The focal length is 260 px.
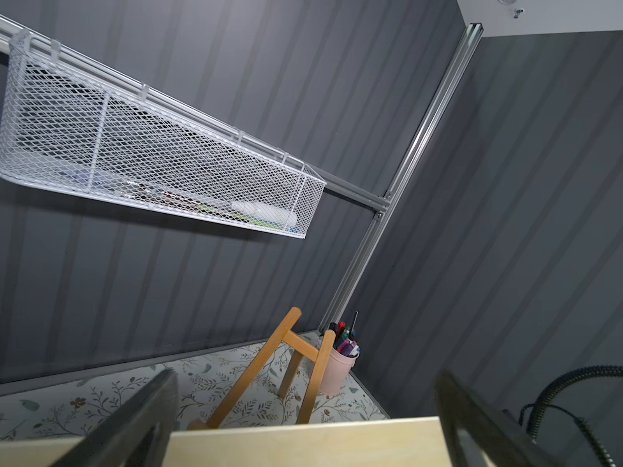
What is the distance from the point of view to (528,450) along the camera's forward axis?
0.062 m

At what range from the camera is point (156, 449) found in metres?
0.081

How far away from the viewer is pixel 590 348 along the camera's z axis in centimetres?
50.6

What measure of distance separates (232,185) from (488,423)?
1.167 feet

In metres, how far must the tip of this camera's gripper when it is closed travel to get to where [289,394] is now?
0.593

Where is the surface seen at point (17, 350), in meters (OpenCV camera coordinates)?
(-0.462, 0.172, 0.398)

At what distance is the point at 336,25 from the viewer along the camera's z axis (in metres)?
0.474

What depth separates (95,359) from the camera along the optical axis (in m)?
0.482

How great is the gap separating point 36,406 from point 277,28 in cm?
65.6

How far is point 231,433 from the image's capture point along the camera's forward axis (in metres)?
0.144

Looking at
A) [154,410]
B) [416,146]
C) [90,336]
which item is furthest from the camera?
[416,146]

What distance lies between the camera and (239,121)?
17.58 inches

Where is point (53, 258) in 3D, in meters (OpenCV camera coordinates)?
(-0.381, 0.034, 0.374)

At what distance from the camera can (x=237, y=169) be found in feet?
1.182

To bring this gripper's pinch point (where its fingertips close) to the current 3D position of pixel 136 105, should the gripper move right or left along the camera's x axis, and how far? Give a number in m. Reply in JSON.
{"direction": "left", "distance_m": 0.186}

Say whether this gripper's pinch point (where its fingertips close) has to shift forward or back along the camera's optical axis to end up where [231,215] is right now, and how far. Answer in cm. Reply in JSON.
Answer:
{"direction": "forward", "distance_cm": 28.6}

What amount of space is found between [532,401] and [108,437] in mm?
754

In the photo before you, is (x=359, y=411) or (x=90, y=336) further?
(x=359, y=411)

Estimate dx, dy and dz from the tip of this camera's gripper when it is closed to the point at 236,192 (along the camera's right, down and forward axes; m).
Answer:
(-0.107, -0.106, 0.281)

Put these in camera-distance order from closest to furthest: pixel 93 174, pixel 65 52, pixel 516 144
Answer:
pixel 93 174, pixel 65 52, pixel 516 144

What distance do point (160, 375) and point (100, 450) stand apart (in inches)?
1.05

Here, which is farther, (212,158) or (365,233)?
(365,233)

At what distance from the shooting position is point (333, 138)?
1.933ft

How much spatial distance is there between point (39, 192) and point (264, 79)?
356mm

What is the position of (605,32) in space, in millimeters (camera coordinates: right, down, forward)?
(593, -380, 543)

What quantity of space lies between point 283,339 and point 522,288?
1.738ft
